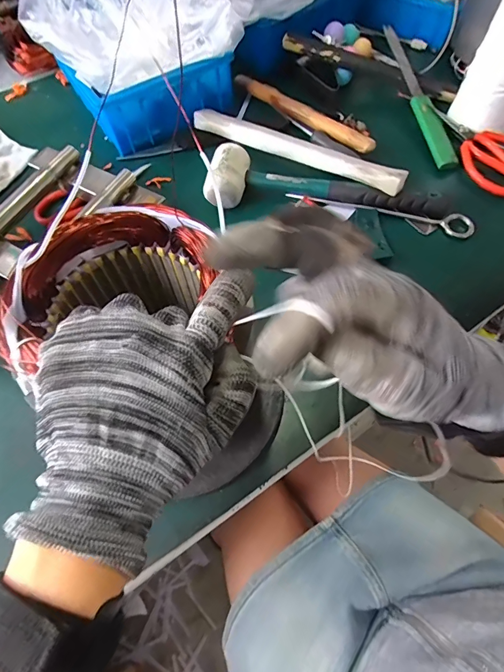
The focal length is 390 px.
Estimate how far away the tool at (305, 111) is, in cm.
53.6
